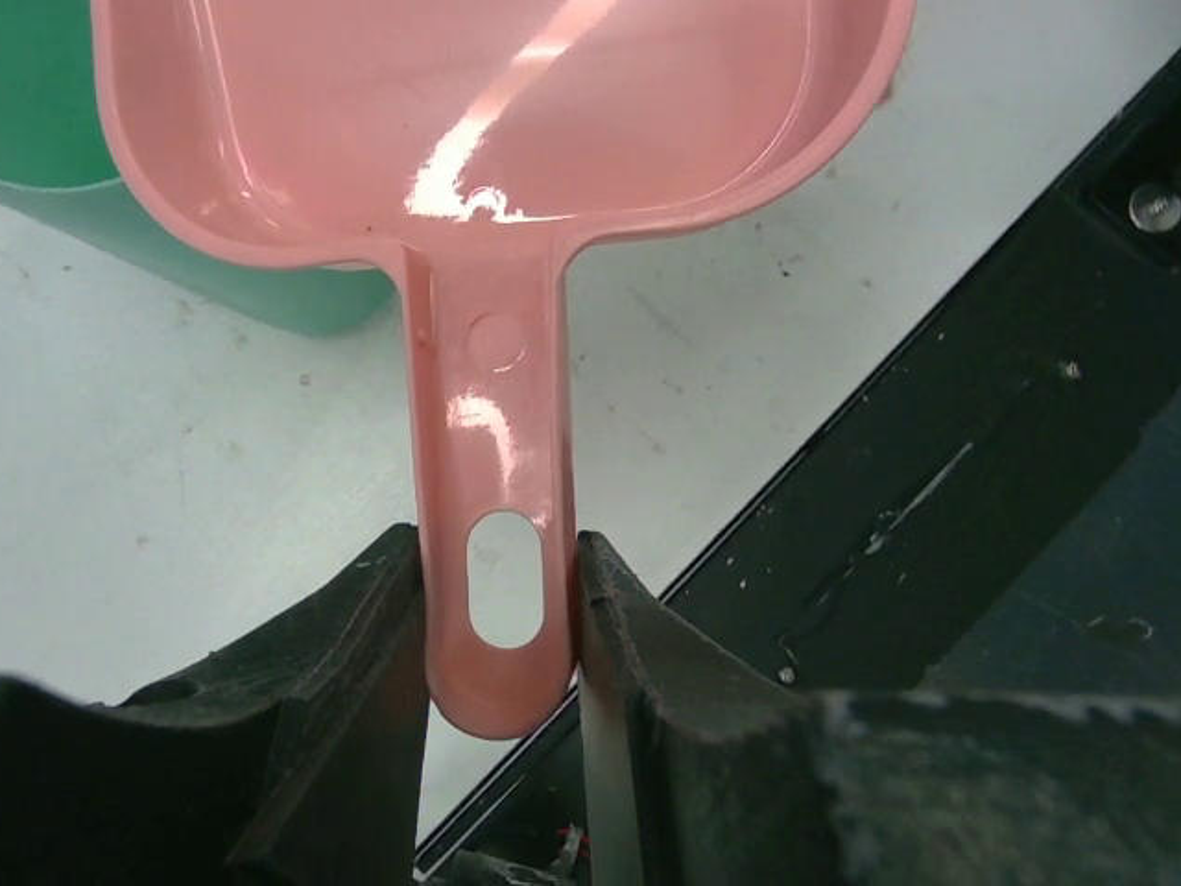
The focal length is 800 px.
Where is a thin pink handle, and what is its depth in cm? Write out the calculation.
Location: (486, 299)
Endpoints: (417, 498), (570, 488)
Size in the image = sqrt((570 - 417)^2 + (498 - 488)^2) = 153 px
Real size: about 2.5 cm
Depth = focal length * real size / size in the image = 800 * 2.5 / 153 = 13.1 cm
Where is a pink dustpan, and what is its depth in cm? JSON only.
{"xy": [438, 139], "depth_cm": 16.1}
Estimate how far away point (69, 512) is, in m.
0.482
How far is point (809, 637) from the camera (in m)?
0.454
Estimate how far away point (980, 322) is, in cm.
46.3
